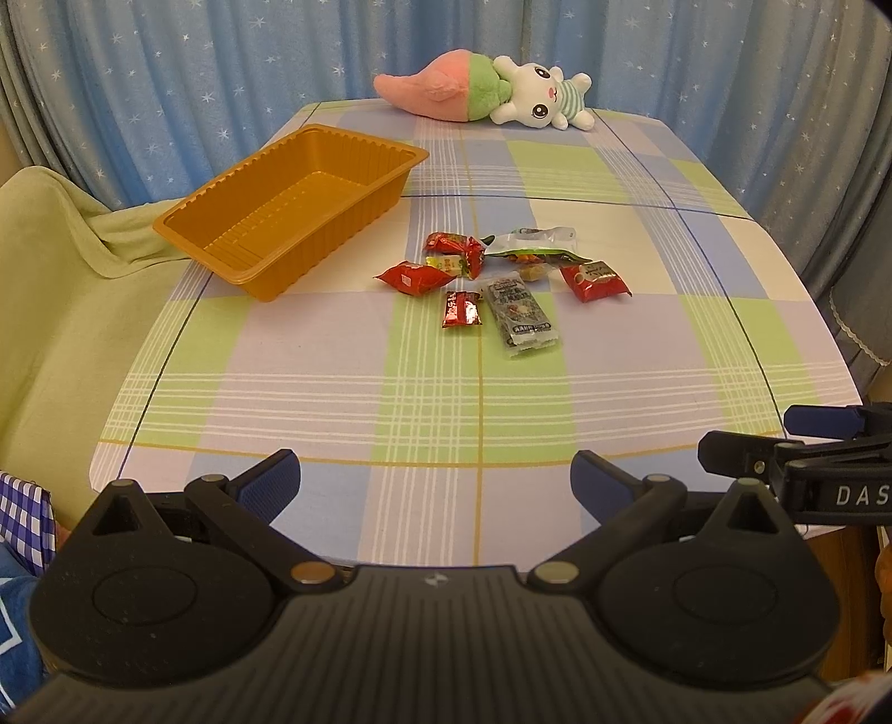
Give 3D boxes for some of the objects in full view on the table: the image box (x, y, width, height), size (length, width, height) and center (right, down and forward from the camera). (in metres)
1. clear snack packet: [481, 272, 78, 84], [0.076, 0.043, 0.022], [0.061, -0.041, 0.360] m
2. red snack packet: [442, 291, 39, 37], [0.033, 0.030, 0.015], [0.014, -0.044, 0.366] m
3. red snack packet: [375, 261, 79, 35], [0.067, 0.024, 0.029], [-0.030, -0.071, 0.378] m

